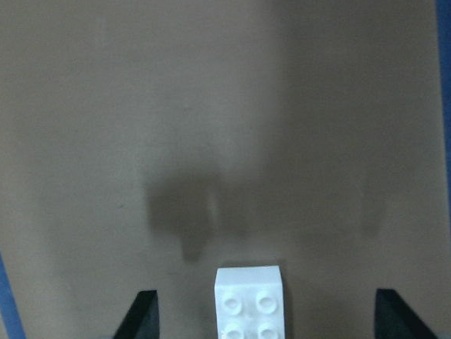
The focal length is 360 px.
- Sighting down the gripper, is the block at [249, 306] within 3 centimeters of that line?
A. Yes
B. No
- A.
